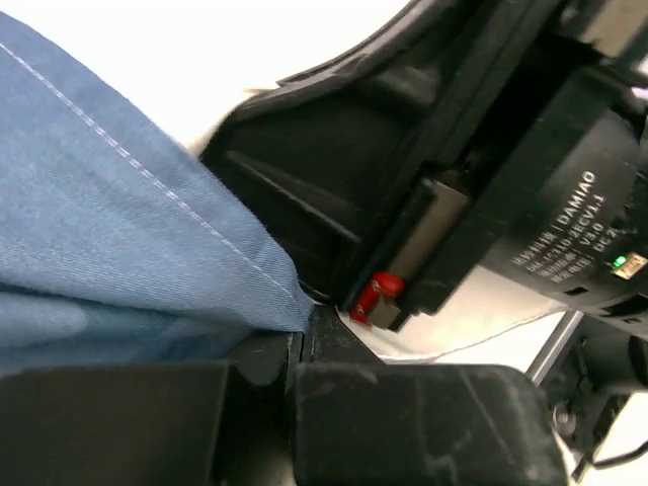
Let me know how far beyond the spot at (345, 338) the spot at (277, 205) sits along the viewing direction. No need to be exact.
21mm
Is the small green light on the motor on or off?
On
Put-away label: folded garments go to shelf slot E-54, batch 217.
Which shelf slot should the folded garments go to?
Slot E-54
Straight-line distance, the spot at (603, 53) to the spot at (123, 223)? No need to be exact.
114mm
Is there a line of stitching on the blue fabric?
Yes, a line of pale stitching runs along the blue fabric.
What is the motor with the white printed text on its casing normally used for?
Moving a robot's joints or gripper
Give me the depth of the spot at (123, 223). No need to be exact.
102mm
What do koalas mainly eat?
Eucalyptus leaves
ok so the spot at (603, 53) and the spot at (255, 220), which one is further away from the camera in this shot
the spot at (255, 220)
